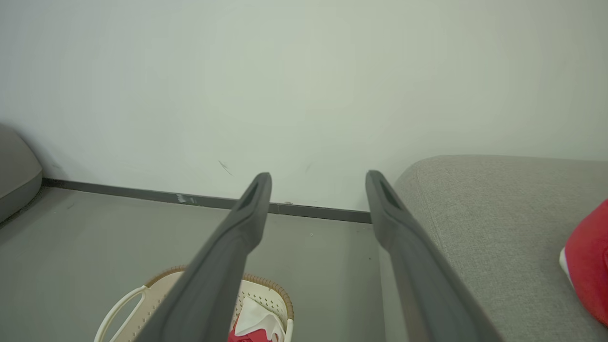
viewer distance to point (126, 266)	25.6in
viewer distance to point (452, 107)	19.8in
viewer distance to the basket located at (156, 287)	17.2in
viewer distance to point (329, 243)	27.5in
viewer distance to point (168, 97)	23.9in
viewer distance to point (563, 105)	17.9in
